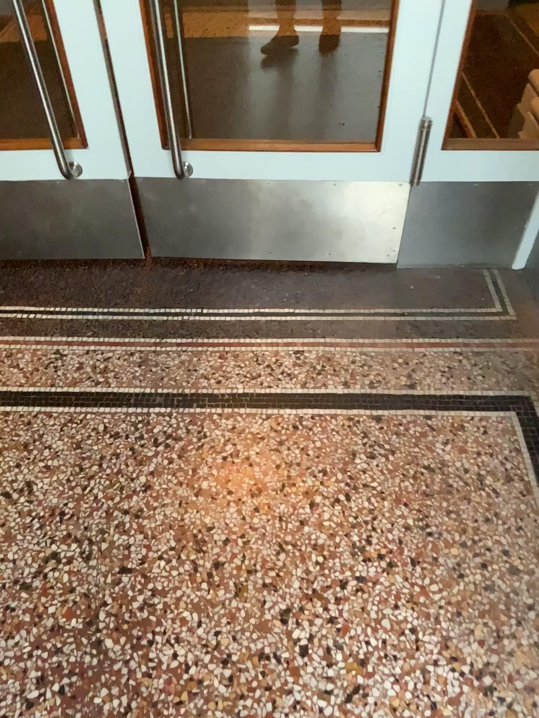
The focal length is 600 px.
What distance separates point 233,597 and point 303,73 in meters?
2.73

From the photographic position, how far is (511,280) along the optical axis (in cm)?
197

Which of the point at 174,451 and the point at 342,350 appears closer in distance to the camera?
the point at 174,451

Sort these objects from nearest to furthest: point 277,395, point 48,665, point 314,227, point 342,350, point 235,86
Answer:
point 48,665 → point 277,395 → point 342,350 → point 314,227 → point 235,86

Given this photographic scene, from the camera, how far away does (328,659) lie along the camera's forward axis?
46.8 inches

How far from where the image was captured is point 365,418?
1589mm

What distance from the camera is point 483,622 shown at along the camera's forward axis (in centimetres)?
123

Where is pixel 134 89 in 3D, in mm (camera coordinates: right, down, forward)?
(-386, -757, 1722)

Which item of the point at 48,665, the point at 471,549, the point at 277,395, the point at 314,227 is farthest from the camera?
the point at 314,227

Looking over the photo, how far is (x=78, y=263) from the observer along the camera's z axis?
204 cm

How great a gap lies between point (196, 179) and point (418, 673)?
141cm

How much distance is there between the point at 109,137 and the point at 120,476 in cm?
97

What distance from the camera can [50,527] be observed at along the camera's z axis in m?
1.39

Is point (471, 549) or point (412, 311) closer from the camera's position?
point (471, 549)

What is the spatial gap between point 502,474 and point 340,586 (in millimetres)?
505

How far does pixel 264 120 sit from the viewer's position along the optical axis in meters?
2.76

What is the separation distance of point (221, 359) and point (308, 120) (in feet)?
5.04

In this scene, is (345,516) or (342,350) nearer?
(345,516)

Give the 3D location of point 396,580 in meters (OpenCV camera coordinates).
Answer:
(0.28, 0.50, 1.29)

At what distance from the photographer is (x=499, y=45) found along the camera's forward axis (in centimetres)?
283

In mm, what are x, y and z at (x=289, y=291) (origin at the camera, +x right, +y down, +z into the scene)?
(68, -195, 1948)

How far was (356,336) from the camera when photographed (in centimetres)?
180

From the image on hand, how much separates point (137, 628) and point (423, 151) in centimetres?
143
